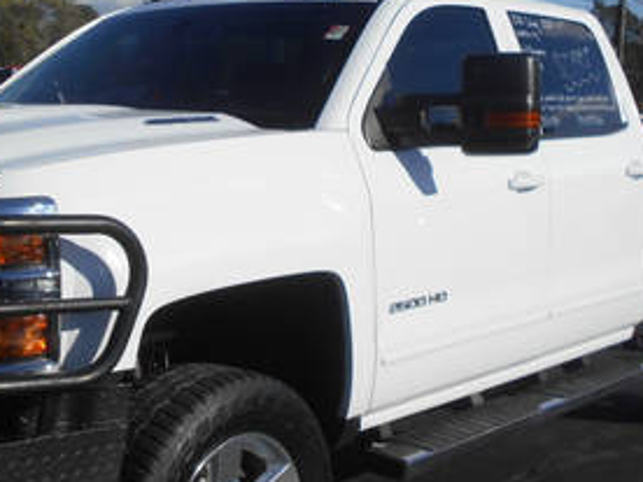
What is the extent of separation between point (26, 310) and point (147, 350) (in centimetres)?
82

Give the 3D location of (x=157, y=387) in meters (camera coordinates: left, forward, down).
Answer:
(0.42, 2.98, 0.37)

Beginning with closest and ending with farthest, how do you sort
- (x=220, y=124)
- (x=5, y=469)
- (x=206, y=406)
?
1. (x=5, y=469)
2. (x=206, y=406)
3. (x=220, y=124)

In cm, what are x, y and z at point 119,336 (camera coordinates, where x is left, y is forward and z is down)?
(46, 264, 22)

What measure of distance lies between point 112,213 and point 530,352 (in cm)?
230

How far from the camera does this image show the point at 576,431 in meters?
6.15

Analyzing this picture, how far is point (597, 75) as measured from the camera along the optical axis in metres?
5.36

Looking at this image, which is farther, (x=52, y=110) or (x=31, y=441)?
(x=52, y=110)

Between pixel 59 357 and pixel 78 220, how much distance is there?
32 cm

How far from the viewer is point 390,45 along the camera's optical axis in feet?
13.1

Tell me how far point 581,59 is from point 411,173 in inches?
70.8

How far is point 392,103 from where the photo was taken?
154 inches

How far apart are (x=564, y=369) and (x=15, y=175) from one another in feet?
10.7

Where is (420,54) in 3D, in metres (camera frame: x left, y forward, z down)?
(-0.34, 4.18, -0.66)

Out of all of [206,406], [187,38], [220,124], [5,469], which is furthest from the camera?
[187,38]

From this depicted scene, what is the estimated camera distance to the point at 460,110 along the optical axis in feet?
12.6

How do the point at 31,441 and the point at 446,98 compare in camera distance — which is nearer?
the point at 31,441

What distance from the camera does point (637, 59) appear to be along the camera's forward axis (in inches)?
2783

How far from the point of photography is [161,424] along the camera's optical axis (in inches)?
113

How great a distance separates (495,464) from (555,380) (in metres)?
0.64

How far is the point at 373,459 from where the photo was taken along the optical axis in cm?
379

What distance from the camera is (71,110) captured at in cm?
378
